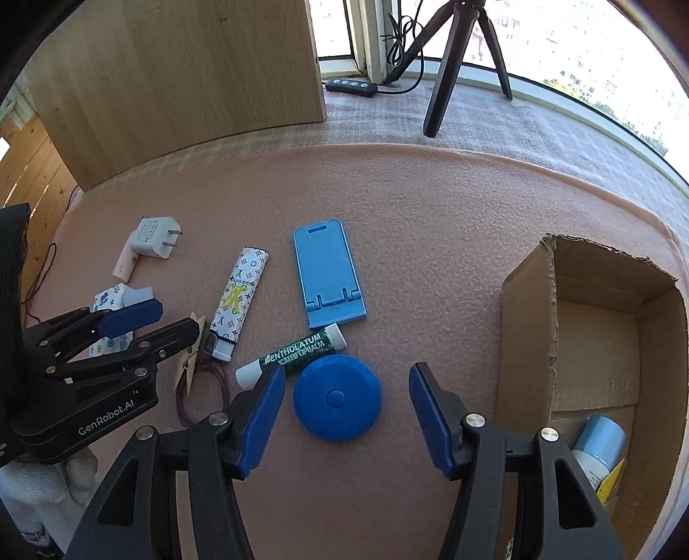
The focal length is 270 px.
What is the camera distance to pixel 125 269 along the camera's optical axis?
0.19 metres

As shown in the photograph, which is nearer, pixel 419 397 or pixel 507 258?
pixel 419 397

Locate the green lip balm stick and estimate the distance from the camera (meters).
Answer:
(297, 356), 0.147 meters

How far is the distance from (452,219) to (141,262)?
0.29m

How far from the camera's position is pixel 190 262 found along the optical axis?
19.8 centimetres

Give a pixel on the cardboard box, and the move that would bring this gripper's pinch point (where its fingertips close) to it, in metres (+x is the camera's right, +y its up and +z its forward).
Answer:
(528, 328), offset (0.089, 0.022, -0.020)

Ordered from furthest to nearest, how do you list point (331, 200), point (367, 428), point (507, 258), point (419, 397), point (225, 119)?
point (225, 119)
point (331, 200)
point (507, 258)
point (367, 428)
point (419, 397)

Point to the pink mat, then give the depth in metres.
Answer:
(431,207), 0.185 metres

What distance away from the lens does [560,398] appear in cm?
12.3

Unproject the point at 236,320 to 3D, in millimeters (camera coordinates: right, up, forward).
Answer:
(-72, -14, 164)

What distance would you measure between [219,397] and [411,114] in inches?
12.63

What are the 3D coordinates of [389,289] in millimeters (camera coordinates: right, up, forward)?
(28, 6, 168)

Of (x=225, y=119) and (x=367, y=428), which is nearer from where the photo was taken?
(x=367, y=428)

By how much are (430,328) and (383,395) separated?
1.96 inches

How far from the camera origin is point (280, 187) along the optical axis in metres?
0.21

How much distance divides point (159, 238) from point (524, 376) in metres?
0.28

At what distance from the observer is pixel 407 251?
17.5 centimetres

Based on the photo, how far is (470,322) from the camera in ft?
0.51

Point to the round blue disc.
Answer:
(337, 397)

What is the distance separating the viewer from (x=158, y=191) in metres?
0.25

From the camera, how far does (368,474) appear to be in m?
0.13

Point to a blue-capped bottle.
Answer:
[599, 444]
